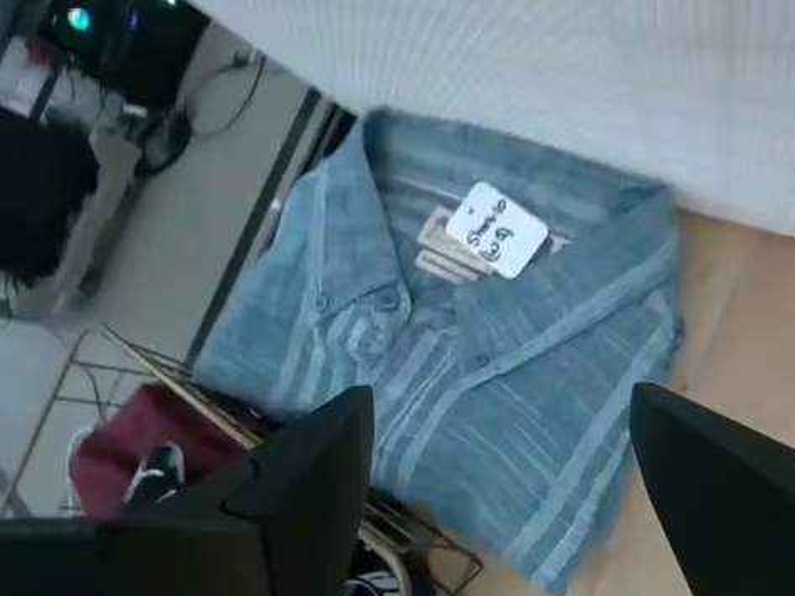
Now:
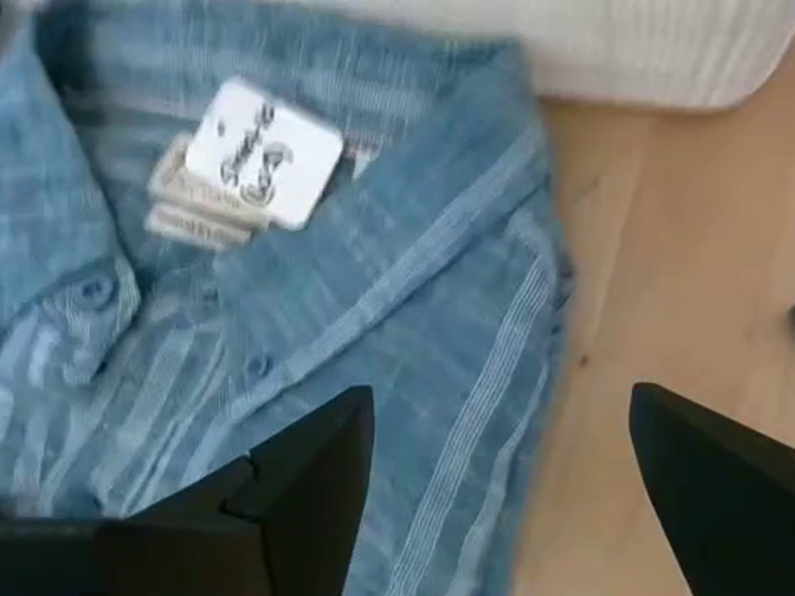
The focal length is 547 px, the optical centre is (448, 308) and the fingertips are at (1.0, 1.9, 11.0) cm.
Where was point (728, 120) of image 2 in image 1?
out of view
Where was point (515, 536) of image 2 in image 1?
[624, 484]
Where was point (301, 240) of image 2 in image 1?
[512, 286]
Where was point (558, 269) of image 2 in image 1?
[675, 329]
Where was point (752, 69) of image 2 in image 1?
out of view
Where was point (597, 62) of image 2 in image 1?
[718, 202]
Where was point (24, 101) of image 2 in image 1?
[352, 177]
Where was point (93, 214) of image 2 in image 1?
[387, 252]
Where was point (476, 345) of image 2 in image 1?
[618, 368]
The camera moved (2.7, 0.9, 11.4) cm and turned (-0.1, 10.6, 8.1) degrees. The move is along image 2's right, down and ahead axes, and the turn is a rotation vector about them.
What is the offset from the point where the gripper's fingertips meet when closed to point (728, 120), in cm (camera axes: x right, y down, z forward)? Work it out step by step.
Same point in image 1: out of view, so can't triangulate
Depth ≈ 18.2 cm
Right of the camera = (x - centre x) × depth / focal length = (728 - 448) × 18.2 / 547 = 9.3 cm
Down from the camera = (y - centre y) × depth / focal length = (120 - 308) × 18.2 / 547 = -6.3 cm
Offset = (right, down, depth) - fingertips = (9.3, -6.3, 18.2) - (1.0, 1.9, 11.0) = (8.3, -8.2, 7.2) cm
If I closed now, would that point be between the fingertips? no
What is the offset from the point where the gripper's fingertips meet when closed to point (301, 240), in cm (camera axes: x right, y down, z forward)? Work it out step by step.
Same point in image 1: (512, 286)
Lens distortion: small
With the camera's turn undone = (512, 286) rotated by (0.1, -10.6, -8.1) degrees = (407, 284)
Disparity in x = 407 - 301 = 106 px
Pixels from centre = 407 - 448 = -41 px
Depth = (focal length × move right - pixels from centre × move ahead) / disparity = (547 × 2.7 - (-41) × 11.4) / 106 = (1476.9 - (-467.4)) / 106 = 1944.3 / 106 = 18.3 cm
Right of the camera = (x - centre x) × depth / focal length = (301 - 448) × 18.3 / 547 = -4.9 cm
Down from the camera = (y - centre y) × depth / focal length = (240 - 308) × 18.3 / 547 = -2.3 cm
Offset = (right, down, depth) - fingertips = (-4.9, -2.3, 18.3) - (1.0, 1.9, 11.0) = (-5.9, -4.2, 7.3) cm
If I closed now, would that point be between the fingertips? no
